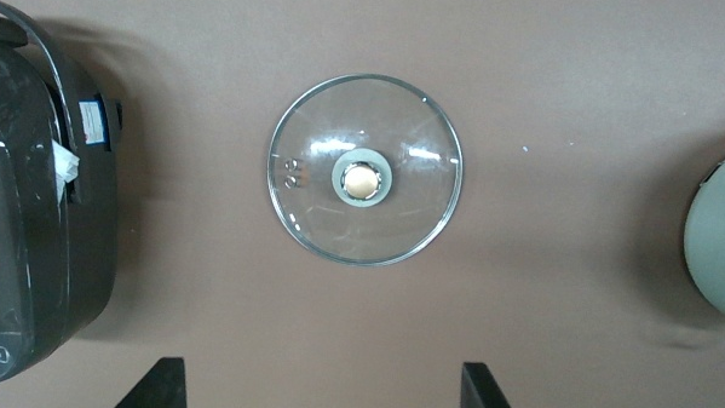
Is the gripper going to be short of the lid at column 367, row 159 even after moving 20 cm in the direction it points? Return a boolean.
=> true
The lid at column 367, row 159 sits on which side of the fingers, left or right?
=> Looks like right.
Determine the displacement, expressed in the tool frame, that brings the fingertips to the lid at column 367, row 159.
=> Shift 2.6 cm to the right, 8.7 cm up and 38.9 cm forward.
